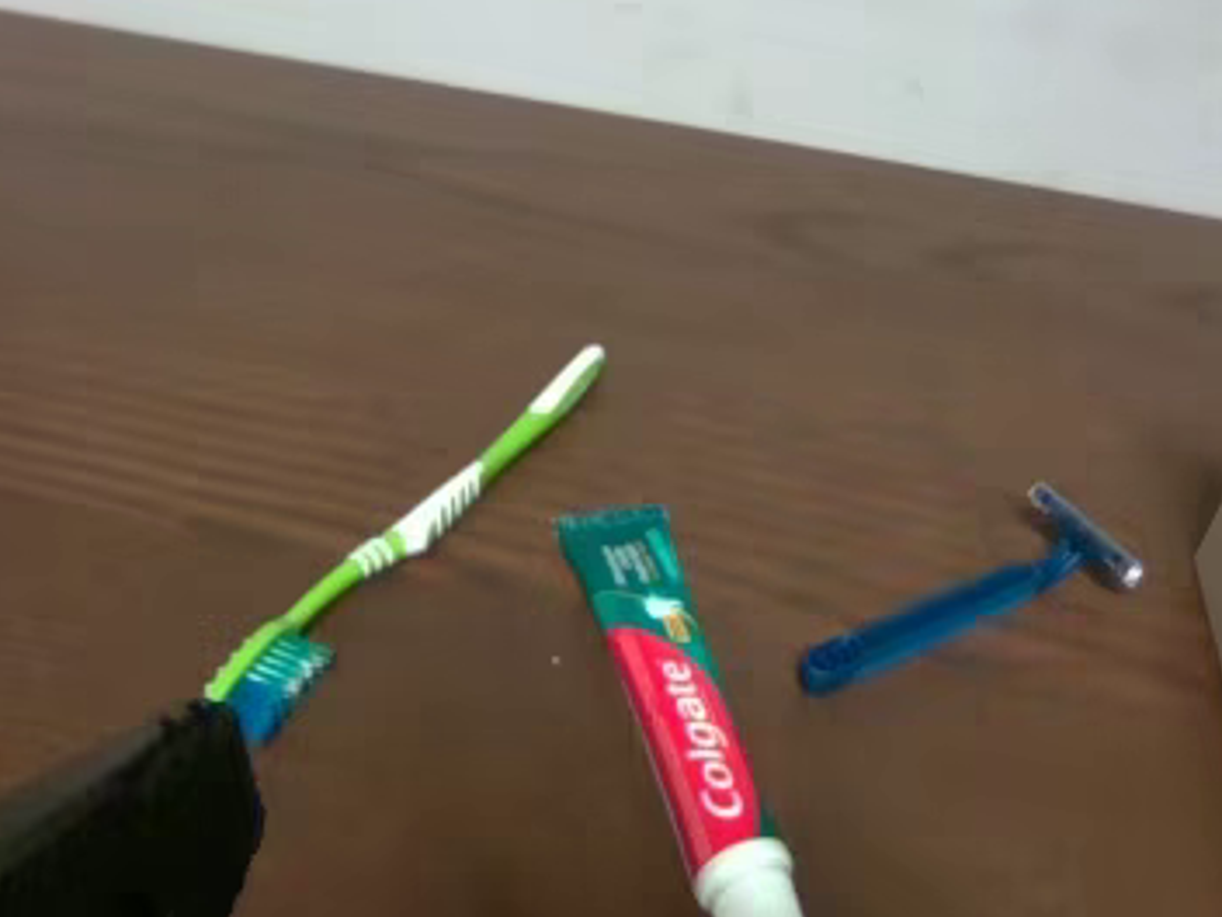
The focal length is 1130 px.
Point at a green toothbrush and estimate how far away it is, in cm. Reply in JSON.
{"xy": [279, 661], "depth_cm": 27.8}
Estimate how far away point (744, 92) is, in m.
0.598
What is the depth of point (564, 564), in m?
0.330
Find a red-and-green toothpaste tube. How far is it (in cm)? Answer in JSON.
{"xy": [619, 543], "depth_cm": 32.4}
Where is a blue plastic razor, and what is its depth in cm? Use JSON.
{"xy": [911, 630], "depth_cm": 32.0}
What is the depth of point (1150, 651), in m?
0.334
